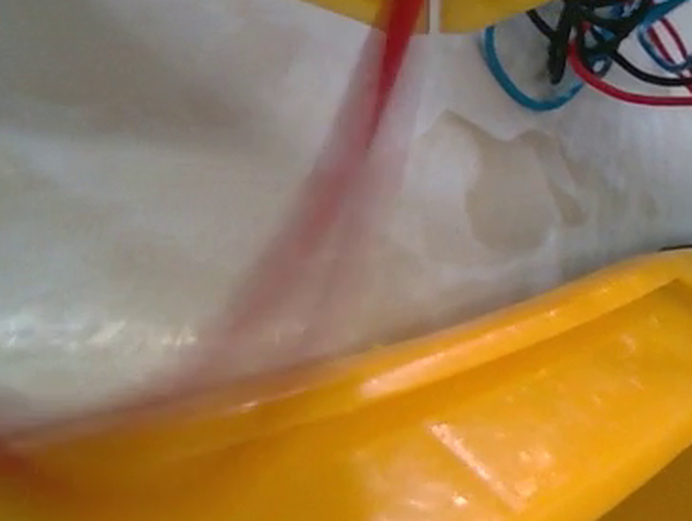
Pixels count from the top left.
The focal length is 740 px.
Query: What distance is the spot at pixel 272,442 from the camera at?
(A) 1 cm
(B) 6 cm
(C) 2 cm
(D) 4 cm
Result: (B) 6 cm
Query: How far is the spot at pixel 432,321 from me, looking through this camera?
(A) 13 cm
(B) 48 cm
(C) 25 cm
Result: (A) 13 cm
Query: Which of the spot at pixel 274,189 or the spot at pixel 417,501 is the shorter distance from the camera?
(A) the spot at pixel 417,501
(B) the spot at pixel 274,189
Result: (A) the spot at pixel 417,501
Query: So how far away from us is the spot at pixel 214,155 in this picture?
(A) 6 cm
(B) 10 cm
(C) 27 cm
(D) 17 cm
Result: (B) 10 cm
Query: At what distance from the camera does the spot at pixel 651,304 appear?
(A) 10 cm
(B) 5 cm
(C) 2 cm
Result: (A) 10 cm
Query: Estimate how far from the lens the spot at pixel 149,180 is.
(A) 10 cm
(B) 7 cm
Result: (A) 10 cm
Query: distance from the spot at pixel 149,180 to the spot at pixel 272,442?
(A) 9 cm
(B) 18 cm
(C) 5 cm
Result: (C) 5 cm
